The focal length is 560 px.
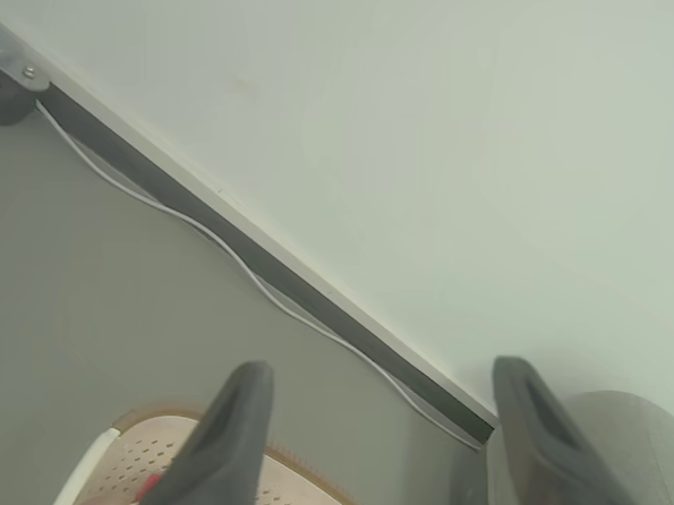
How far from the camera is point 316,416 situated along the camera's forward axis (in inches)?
30.30

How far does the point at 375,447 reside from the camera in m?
0.805

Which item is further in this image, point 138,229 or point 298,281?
point 298,281

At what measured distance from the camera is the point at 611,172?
682mm

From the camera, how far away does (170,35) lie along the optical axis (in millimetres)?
719

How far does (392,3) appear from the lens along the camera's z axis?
64.2 centimetres

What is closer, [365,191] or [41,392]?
[41,392]

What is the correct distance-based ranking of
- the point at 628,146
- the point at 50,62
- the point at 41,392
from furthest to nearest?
the point at 50,62
the point at 628,146
the point at 41,392

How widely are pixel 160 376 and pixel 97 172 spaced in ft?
1.012

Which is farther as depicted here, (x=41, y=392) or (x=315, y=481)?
(x=41, y=392)

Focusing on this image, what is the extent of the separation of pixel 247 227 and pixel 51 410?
372 millimetres

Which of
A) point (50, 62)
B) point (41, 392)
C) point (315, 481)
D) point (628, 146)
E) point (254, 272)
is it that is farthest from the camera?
point (254, 272)

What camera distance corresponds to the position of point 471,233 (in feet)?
2.536

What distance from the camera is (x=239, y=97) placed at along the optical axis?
2.438 ft

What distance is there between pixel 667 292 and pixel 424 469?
17.96 inches

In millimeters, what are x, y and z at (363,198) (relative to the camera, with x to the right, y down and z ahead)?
(39, -73, 781)

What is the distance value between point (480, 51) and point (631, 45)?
16.3cm

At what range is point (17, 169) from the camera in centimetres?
71.5

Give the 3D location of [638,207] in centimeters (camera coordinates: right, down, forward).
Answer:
(39.2, -6.0, 69.7)

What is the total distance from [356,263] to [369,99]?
0.245 metres

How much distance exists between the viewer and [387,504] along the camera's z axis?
74.6cm

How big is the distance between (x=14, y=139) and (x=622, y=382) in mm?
942

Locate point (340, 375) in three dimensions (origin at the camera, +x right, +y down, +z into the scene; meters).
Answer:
(0.008, 0.192, 0.858)
